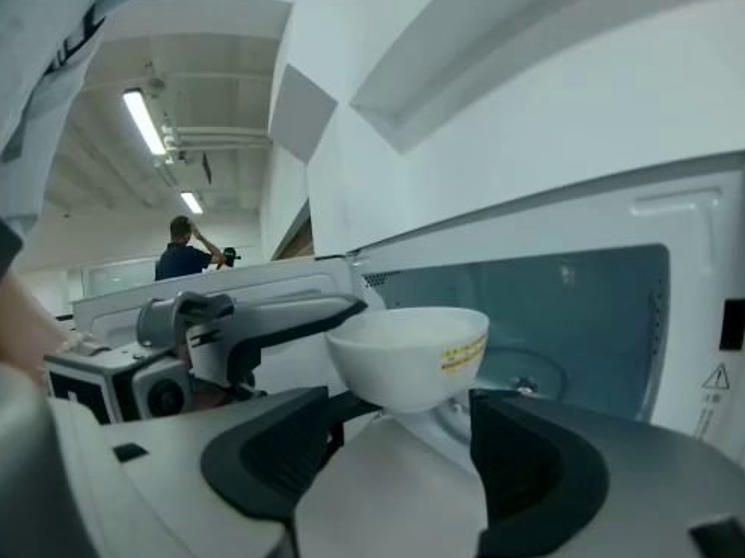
required jaw opening for the white bowl at (409, 359): 7.5 centimetres
the white bowl at (409, 359) camera range: 9.4 centimetres
